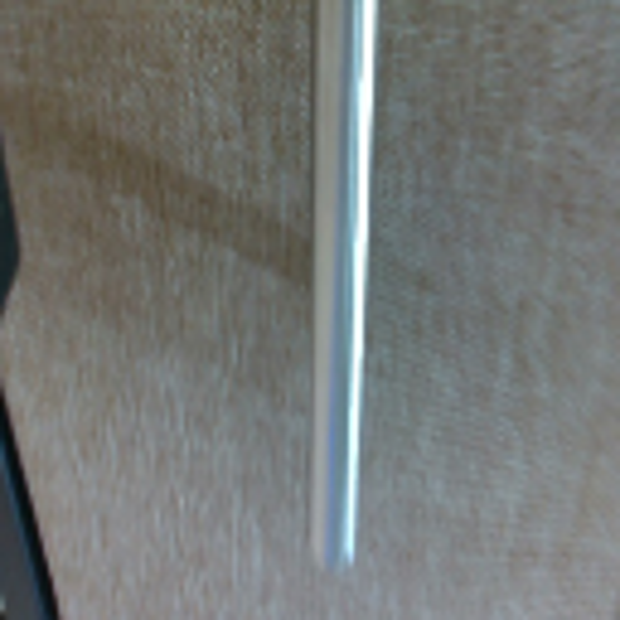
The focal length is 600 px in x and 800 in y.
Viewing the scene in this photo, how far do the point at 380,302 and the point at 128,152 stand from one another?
65 millimetres

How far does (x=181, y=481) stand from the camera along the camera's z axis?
6.83 inches

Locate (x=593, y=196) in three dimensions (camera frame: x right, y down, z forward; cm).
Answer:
(6.3, -1.9, 13.5)

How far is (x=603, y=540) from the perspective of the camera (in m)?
0.171

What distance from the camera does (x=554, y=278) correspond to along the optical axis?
143mm

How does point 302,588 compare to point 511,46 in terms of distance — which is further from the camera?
point 302,588

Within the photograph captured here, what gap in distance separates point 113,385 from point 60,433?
0.072ft

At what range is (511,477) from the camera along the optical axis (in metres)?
0.165

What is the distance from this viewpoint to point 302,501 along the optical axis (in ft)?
0.566

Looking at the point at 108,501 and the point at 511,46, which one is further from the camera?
the point at 108,501

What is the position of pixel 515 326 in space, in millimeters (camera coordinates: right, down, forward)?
(51, 3, 148)

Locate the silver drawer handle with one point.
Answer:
(346, 278)

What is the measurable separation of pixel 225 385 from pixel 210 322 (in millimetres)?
15

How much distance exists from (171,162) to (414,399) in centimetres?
7.6

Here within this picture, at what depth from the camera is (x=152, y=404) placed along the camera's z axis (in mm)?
164

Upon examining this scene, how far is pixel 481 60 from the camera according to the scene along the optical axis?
0.412 feet

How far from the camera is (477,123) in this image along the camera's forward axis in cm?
13.0
